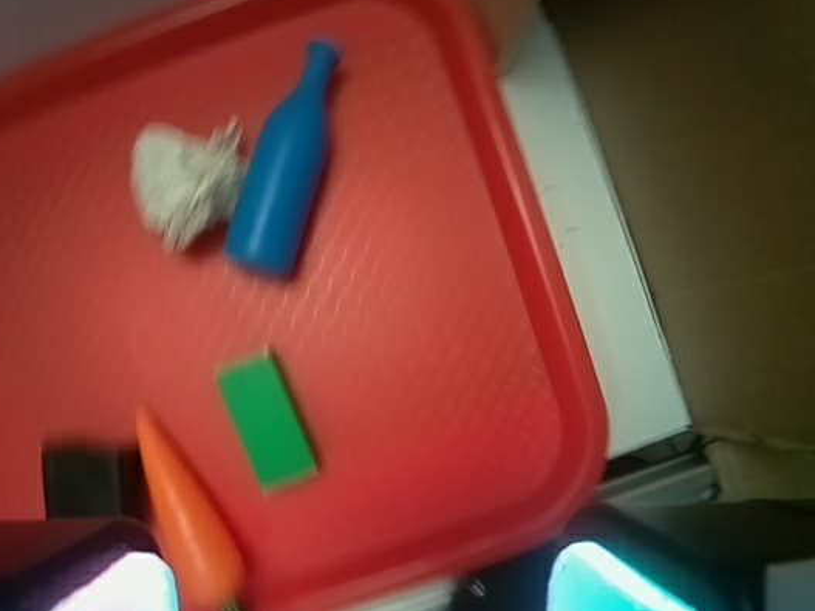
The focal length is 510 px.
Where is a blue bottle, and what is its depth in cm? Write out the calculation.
Position in the image: (279, 183)
Edges: (255, 145), (323, 166)
Size in the image = √((323 - 255)² + (166 - 145)²) = 71 px
True size ≈ 3.4 cm
Depth = focal length · true size / size in the image = 510 · 3.4 / 71 = 24.4 cm
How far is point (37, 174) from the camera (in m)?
0.263
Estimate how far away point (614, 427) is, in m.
0.263
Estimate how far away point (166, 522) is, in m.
0.250
